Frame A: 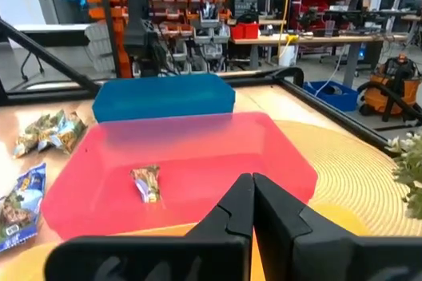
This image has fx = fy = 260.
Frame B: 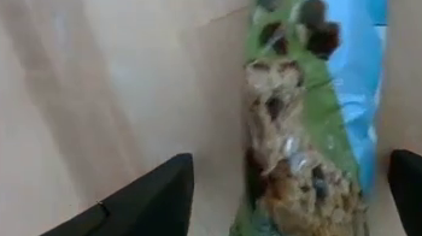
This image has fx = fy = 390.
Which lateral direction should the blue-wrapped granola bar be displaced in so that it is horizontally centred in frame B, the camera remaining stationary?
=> left
